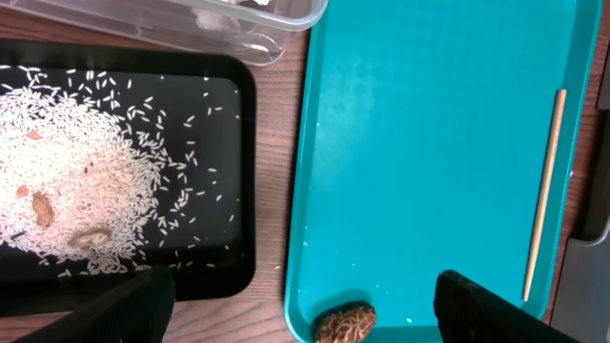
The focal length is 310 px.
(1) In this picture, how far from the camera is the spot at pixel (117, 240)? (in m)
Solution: Relative to the camera, the spot at pixel (117, 240) sits at a depth of 0.253 meters.
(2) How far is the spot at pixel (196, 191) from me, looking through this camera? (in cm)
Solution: Along the camera's viewing axis, the spot at pixel (196, 191) is 26.4 centimeters out.
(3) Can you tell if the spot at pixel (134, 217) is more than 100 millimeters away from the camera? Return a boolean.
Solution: true
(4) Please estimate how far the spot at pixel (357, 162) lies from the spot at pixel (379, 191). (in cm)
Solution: From the spot at pixel (357, 162) to the spot at pixel (379, 191) it is 3.8 centimeters.
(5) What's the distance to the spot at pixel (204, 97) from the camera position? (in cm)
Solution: The distance between the lens and the spot at pixel (204, 97) is 25.8 centimeters.
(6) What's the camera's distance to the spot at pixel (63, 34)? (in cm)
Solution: Looking through the camera, the spot at pixel (63, 34) is about 23.3 centimeters away.
